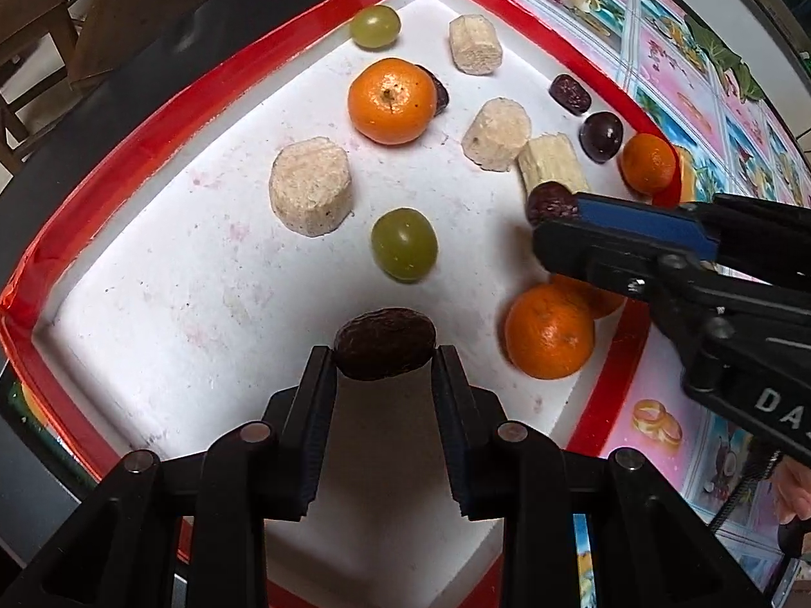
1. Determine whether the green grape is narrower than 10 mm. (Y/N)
N
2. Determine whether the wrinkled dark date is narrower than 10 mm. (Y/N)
N
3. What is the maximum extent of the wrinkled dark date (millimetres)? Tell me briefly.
Around 31 mm, longest side.
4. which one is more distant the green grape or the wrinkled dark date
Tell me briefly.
Farther: the green grape
